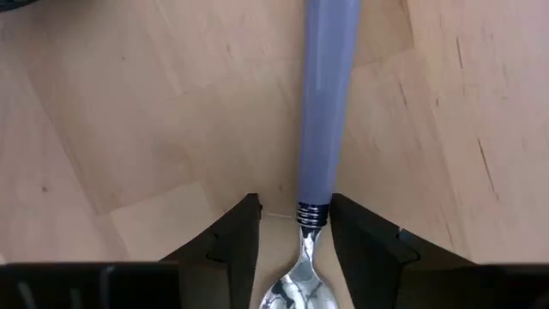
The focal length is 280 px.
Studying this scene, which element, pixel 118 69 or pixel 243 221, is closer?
pixel 243 221

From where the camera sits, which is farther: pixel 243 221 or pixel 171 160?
pixel 171 160

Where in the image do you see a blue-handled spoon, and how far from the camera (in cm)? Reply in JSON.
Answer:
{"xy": [325, 129], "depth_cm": 9.2}

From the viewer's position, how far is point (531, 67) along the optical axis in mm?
95

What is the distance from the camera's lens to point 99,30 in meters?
0.097

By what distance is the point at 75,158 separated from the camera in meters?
0.106

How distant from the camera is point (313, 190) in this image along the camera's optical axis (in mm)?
97

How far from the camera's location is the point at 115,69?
0.100 metres

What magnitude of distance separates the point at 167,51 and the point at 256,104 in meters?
0.036

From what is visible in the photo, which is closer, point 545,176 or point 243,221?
point 243,221

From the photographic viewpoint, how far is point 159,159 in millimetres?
105

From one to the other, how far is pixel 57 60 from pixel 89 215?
0.060 meters

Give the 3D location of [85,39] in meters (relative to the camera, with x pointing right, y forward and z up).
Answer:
(-0.067, 0.098, 0.041)

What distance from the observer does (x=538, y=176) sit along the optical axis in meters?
0.102

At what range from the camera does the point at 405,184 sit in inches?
4.09

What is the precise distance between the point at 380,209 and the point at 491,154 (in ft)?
0.148

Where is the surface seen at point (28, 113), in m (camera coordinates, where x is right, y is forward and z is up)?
(-0.092, 0.104, 0.016)

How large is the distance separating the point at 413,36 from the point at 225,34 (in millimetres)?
65
